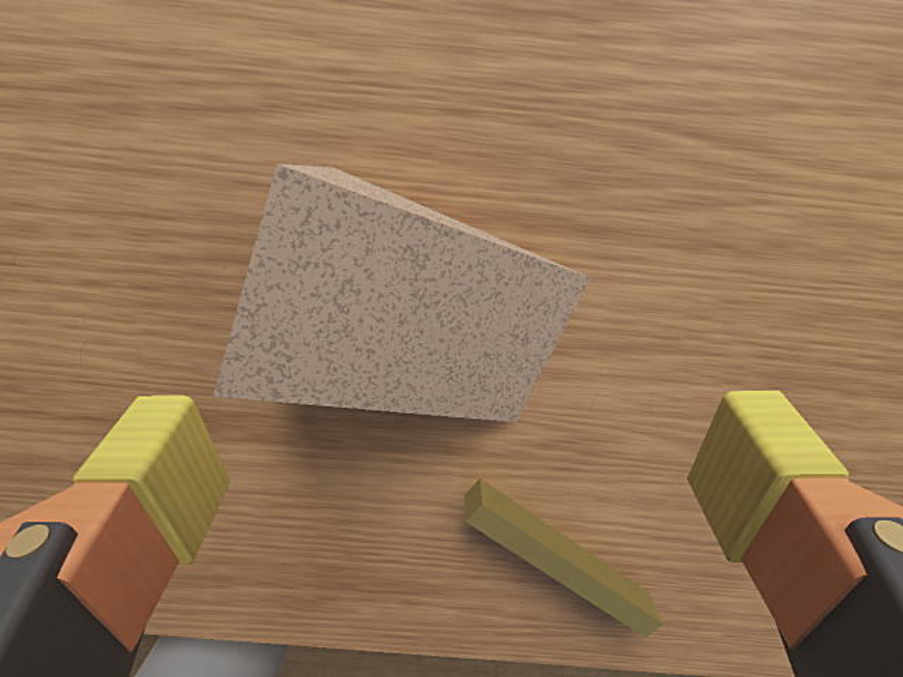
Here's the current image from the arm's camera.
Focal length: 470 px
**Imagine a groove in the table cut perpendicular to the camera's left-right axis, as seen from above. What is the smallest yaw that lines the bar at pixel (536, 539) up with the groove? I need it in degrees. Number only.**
53

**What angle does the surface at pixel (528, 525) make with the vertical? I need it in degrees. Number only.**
1

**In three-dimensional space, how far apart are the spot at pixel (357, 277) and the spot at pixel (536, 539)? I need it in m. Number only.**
0.160

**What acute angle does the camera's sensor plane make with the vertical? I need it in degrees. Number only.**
71

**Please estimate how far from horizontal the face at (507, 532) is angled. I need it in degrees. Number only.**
1

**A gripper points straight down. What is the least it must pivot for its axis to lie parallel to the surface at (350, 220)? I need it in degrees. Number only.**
62

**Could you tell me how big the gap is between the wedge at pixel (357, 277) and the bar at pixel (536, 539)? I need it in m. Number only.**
0.037

